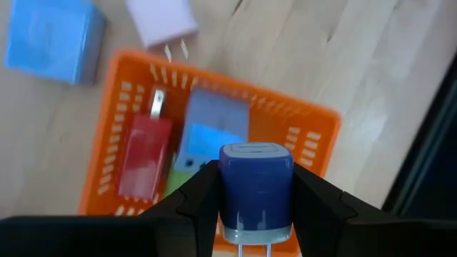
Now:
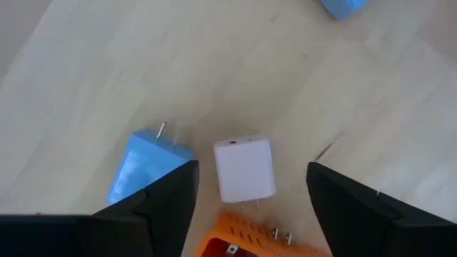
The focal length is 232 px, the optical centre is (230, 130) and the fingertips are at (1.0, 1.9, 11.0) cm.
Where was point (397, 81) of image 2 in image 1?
out of view
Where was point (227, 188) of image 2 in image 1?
[147, 23]
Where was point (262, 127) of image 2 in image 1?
out of view
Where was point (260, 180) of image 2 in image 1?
[177, 11]
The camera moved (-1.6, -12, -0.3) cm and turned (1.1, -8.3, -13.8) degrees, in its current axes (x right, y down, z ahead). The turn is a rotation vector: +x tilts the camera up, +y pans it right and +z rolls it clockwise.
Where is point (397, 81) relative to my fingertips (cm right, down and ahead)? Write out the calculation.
Match in image 1: out of view, so can't triangulate
Depth ~ 18.8 cm
Right of the camera ~ 13.7 cm
Down from the camera ~ -4.1 cm
From the fingertips = (right, down, depth) - fingertips = (13.7, -4.1, 18.8) - (1.0, 1.9, 11.0) = (12.7, -6.0, 7.8) cm
Is that point where the fingertips would close? no
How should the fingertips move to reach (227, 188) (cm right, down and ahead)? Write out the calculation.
Match in image 1: (147, 23)
Lens distortion: small
Without the rotation = (147, 23) rotated by (-1.1, 8.3, 13.8) degrees = (209, 20)
Parallax in y = 20 - 188 = -168 px
Pixels from centre = 20 - 130 = -110 px
Depth = (focal length * move down - pixels from centre * move ahead) / parallax = (232 * (-12) - (-110) * (-0.3)) / (-168) = (-2784 - 33) / (-168) = -2817 / (-168) = 16.8 cm
Right of the camera = (x - centre x) * depth / focal length = (227 - 230) * 16.8 / 232 = -0.2 cm
Down from the camera = (y - centre y) * depth / focal length = (188 - 130) * 16.8 / 232 = 4.2 cm
From the fingertips = (right, down, depth) - fingertips = (-0.2, 4.2, 16.8) - (1.0, 1.9, 11.0) = (-1.2, 2.3, 5.8) cm
Is that point where the fingertips would close? no
